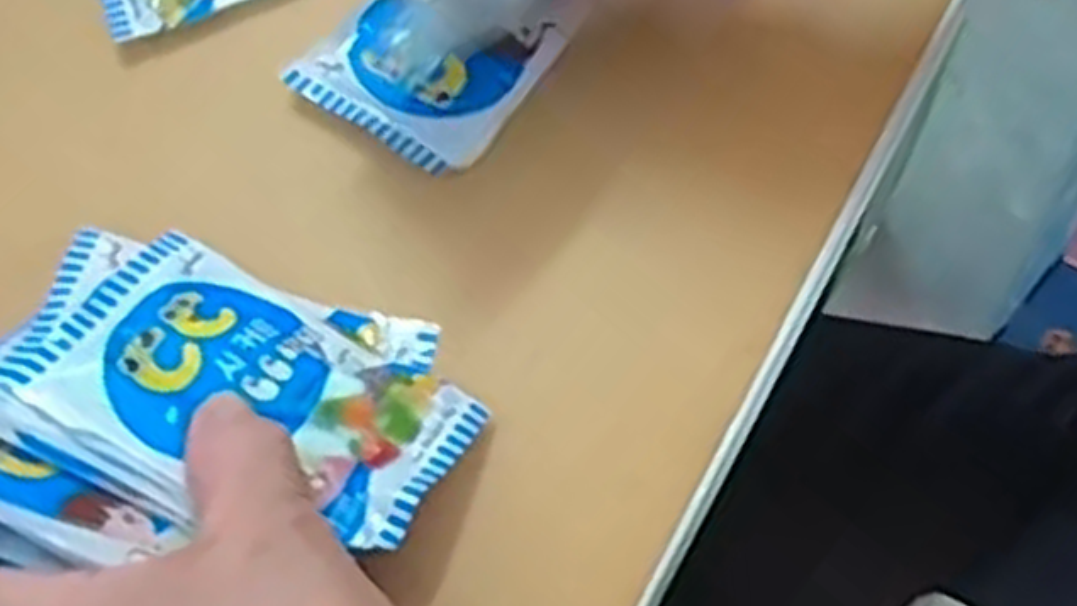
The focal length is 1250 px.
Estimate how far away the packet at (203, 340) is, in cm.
32.4
